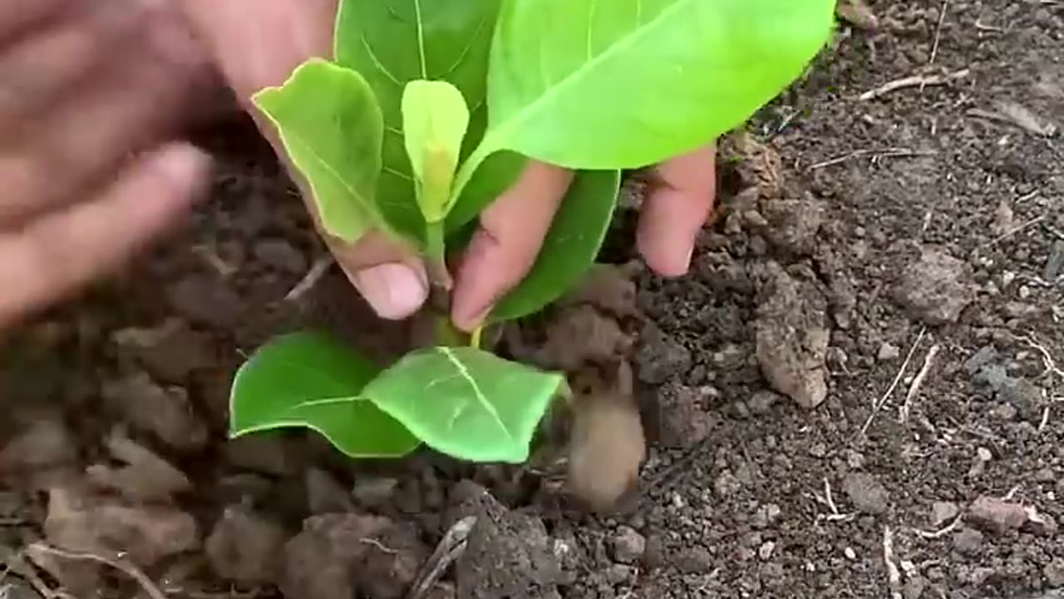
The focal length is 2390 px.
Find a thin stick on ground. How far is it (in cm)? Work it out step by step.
Position in the image: (873, 154)
Endpoints: (805, 169), (937, 151)
Apparent span = √((937 - 805)² + (169 - 151)²) = 133 px
True span ≈ 4.8 cm
Depth = focal length · true span / apparent span = 2390 · 4.8 / 133 = 86.3 cm
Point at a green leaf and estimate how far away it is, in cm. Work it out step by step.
Position in the image: (467, 402)
Endpoints: (367, 385), (544, 413)
Apparent span = √((544 - 367)² + (413 - 385)²) = 179 px
True span ≈ 4.9 cm
Depth = focal length · true span / apparent span = 2390 · 4.9 / 179 = 65.4 cm
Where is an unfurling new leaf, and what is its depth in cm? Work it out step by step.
Position in the image: (433, 141)
Endpoints: (433, 81), (434, 223)
Apparent span = √((434 - 433)² + (223 - 81)²) = 142 px
True span ≈ 3.9 cm
Depth = focal length · true span / apparent span = 2390 · 3.9 / 142 = 65.6 cm
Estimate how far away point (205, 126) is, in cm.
89.4
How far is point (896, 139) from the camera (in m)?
0.874
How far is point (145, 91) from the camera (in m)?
0.910
